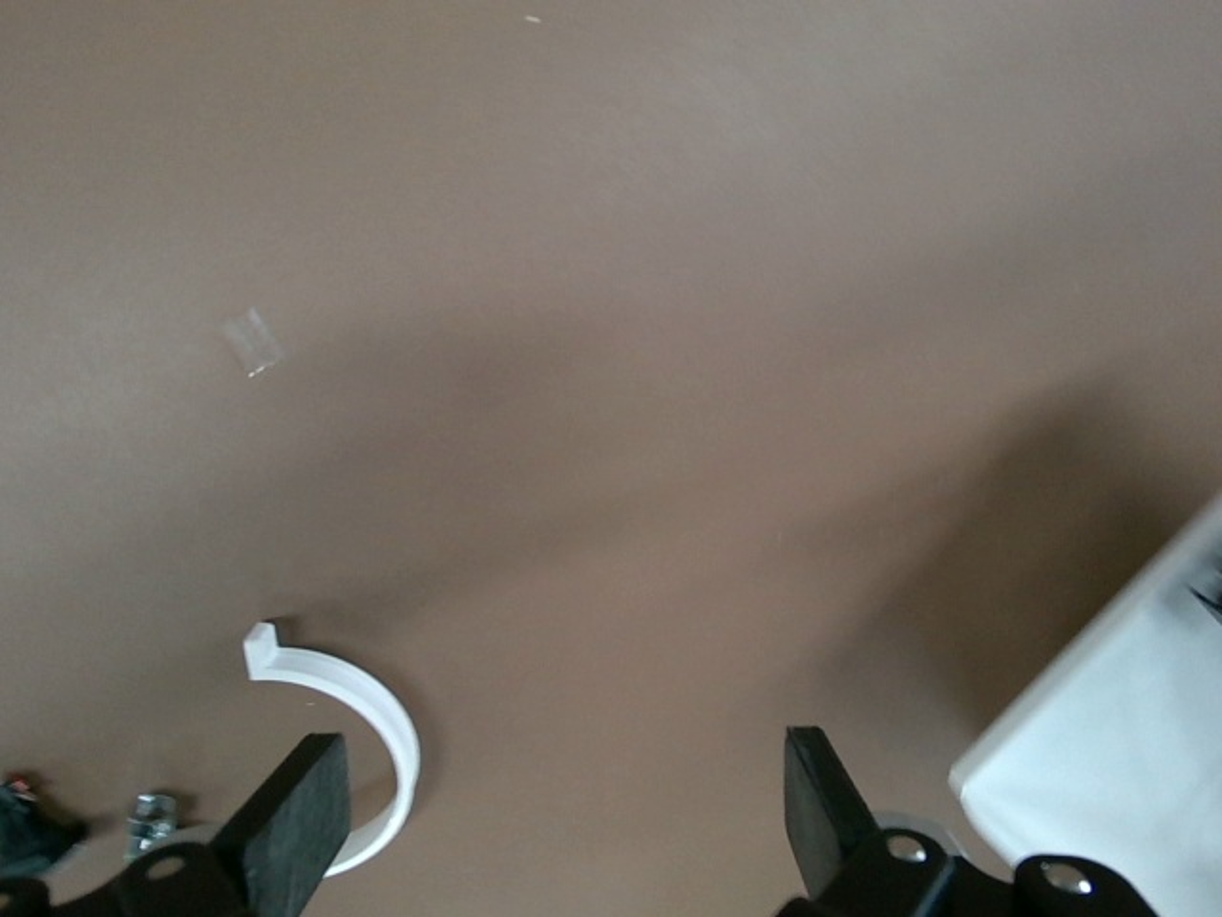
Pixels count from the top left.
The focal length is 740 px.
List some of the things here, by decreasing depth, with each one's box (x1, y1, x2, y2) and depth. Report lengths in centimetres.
- white curved plastic hook: [244, 623, 420, 877]; 44.6 cm
- clear tape piece: [221, 308, 284, 378]; 38.6 cm

